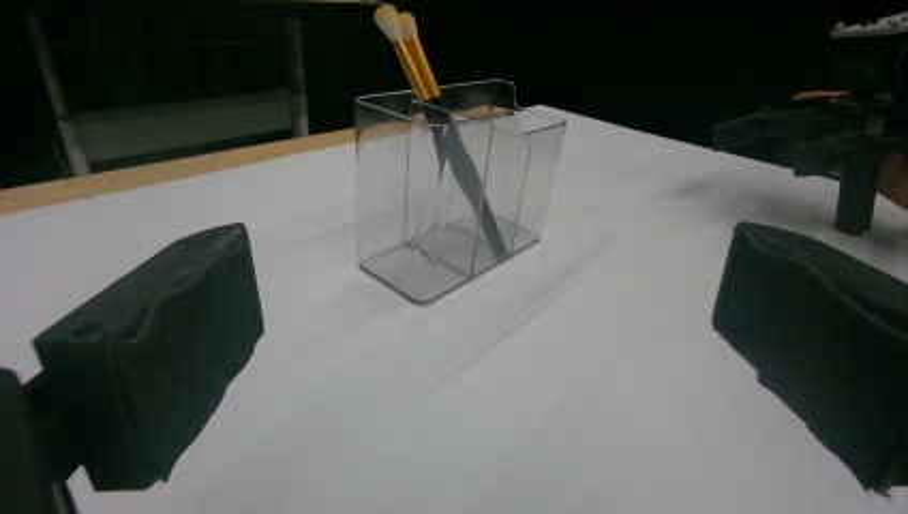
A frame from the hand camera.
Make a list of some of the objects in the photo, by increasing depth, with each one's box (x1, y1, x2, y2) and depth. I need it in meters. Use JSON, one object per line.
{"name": "clear plastic organizer", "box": [355, 79, 565, 304], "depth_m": 0.238}
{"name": "makeup brush", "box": [375, 4, 508, 259], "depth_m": 0.244}

